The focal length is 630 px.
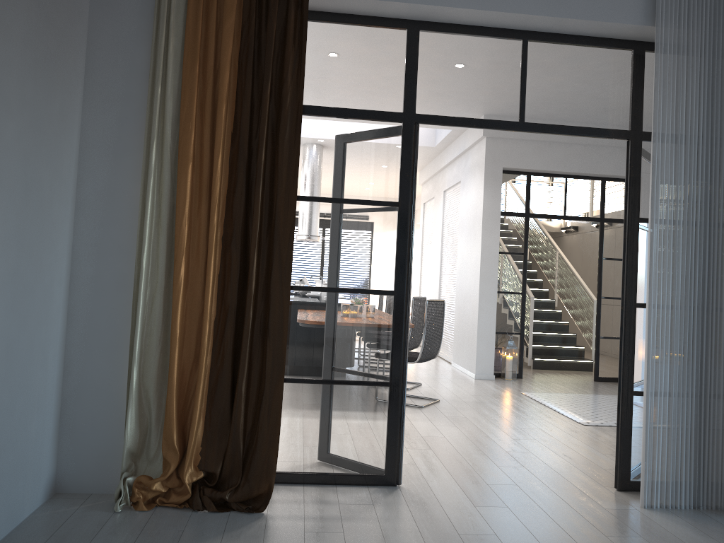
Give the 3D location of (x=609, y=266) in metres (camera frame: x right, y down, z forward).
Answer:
(3.28, 0.16, 8.31)

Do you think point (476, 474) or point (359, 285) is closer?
point (359, 285)

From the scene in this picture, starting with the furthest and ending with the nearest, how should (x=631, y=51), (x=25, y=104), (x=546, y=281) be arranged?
(x=546, y=281) > (x=631, y=51) > (x=25, y=104)

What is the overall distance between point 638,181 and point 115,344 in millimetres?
3121

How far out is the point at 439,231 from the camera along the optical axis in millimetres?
10452

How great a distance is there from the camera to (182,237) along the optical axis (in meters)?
3.18

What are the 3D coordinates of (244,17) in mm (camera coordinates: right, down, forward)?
(-621, -1254, 3306)

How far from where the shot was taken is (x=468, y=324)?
8.35m

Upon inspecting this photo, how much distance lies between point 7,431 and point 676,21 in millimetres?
3989

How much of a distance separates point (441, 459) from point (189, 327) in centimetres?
199

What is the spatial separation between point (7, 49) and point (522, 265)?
6.79 metres

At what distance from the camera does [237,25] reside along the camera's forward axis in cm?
333

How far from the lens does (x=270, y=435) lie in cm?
308

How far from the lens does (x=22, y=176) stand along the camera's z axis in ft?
8.65

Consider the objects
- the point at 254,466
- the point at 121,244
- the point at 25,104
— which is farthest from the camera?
the point at 121,244

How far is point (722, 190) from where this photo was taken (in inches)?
139

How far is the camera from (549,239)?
11264mm

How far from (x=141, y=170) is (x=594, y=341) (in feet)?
25.5

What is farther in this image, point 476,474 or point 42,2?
point 476,474

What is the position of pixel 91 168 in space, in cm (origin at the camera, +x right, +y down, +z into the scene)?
(-141, -45, 327)

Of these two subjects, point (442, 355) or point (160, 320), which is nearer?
point (160, 320)

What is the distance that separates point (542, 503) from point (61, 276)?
279cm

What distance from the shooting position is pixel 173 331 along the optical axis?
123 inches
